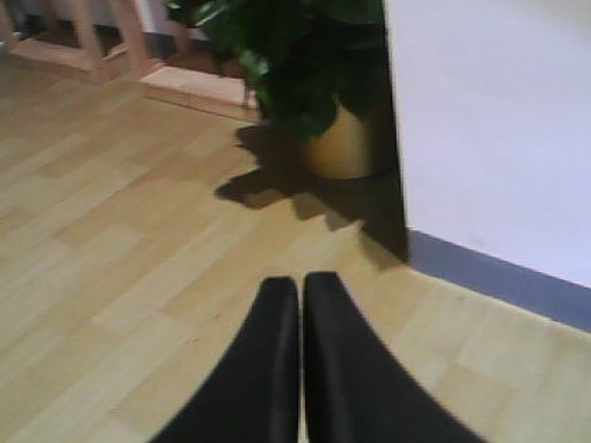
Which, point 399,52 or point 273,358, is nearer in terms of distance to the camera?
point 273,358

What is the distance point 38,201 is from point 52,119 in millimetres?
576

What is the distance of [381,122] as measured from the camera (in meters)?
1.753

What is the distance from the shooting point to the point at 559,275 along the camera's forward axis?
4.283 feet

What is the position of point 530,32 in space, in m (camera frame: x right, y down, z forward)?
(0.364, -0.292, 1.058)

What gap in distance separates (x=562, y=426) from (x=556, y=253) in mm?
291

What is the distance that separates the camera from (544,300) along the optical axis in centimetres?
137.1

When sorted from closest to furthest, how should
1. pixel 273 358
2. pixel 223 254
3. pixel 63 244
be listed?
1. pixel 273 358
2. pixel 223 254
3. pixel 63 244

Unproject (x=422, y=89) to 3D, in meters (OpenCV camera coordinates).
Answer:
(0.233, -0.242, 1.254)

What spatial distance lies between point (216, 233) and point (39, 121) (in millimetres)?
1124

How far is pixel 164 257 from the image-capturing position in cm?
174.4

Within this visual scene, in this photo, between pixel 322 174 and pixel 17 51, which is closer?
pixel 322 174

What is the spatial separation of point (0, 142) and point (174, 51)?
2.490 feet

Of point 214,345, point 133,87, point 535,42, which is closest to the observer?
point 535,42

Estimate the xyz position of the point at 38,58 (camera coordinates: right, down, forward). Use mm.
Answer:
(-1092, -694, 2911)

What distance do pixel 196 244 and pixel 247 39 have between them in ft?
1.824

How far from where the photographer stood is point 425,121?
1295 millimetres

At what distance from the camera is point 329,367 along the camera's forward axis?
0.089 meters

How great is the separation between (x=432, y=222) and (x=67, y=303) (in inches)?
33.87

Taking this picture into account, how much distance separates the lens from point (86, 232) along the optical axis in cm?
188.9

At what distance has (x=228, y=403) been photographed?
3.18 inches

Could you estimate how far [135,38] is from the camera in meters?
2.544

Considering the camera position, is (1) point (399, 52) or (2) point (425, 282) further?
(2) point (425, 282)
